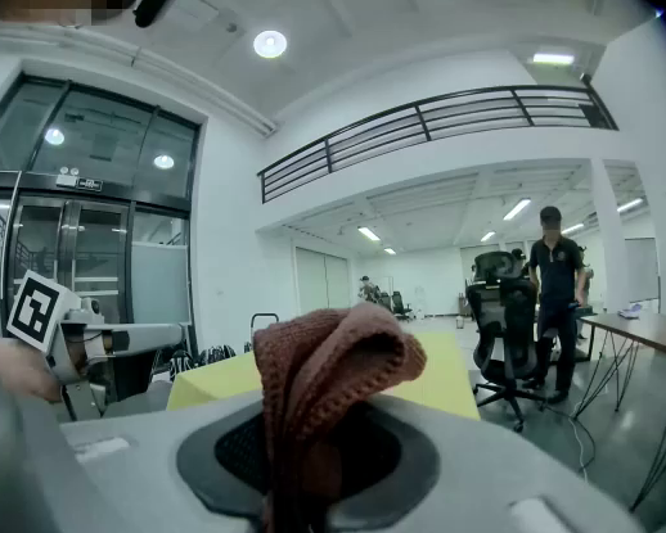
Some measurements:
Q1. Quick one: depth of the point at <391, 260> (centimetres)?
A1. 726.9 cm

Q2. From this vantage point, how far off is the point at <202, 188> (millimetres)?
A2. 2760 mm

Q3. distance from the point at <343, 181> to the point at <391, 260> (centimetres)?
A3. 499.4 cm

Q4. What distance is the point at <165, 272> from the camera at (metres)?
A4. 2.337 m

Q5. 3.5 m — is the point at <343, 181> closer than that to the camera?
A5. Yes

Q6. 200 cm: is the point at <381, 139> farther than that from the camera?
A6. Yes

